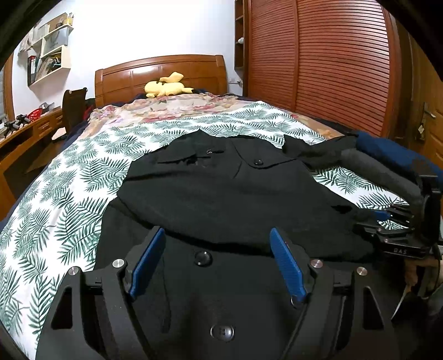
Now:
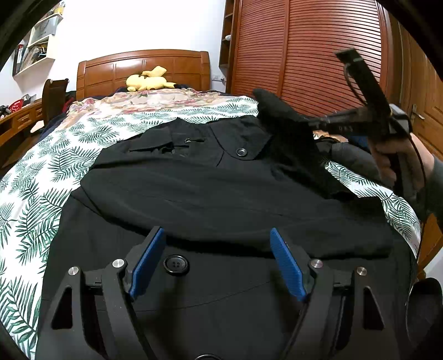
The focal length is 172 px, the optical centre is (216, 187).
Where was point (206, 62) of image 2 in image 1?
[221, 65]
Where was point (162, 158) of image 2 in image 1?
[188, 171]
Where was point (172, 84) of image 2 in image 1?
[190, 90]
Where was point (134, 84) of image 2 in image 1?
[153, 90]
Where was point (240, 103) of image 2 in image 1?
[257, 108]
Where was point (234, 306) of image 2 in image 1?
[244, 289]
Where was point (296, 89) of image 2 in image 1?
[310, 92]
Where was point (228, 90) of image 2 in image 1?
[245, 93]
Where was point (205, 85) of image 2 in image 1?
[222, 88]
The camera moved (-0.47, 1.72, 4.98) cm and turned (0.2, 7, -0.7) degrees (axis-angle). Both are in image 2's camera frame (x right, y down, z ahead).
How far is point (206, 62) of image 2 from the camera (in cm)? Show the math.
Match in image 1: (221, 65)
Lens distortion: too large to triangulate
Estimated depth ≈ 142.5 cm
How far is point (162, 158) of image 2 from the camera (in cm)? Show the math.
Match in image 1: (188, 171)
Lens distortion: small
Without the rotation = (188, 171) rotated by (-0.2, -7, 0.7) degrees = (166, 171)
Parallax in y = 171 − 158 = 13 px
Pixels from centre = 171 − 187 = -16 px
Depth = (focal length × move down − pixels from centre × move ahead) / parallax = (172 × 1.72 − (-16) × 4.98) / 13 = (295.84 − (-79.68)) / 13 = 375.52 / 13 = 28.9 cm
